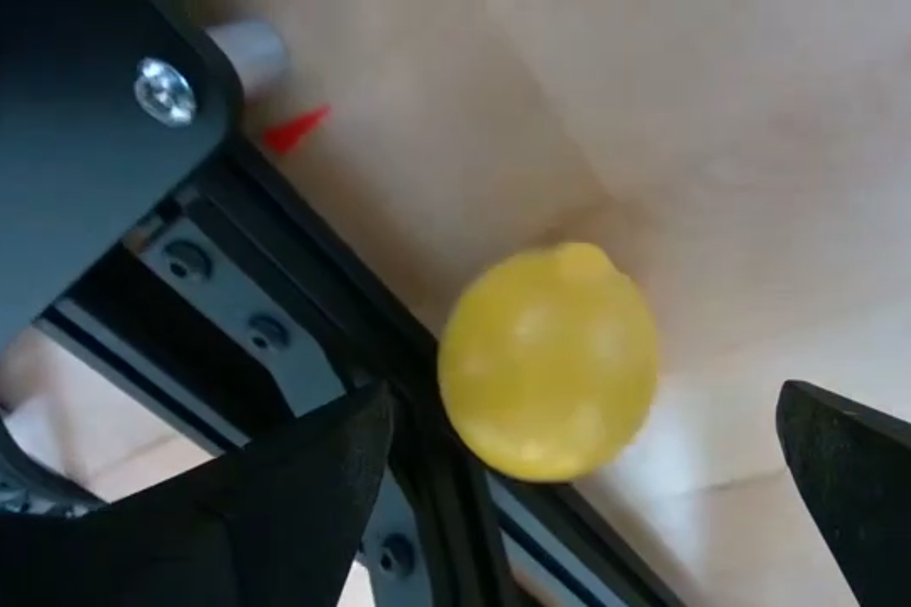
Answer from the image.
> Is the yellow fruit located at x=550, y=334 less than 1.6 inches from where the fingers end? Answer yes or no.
Yes.
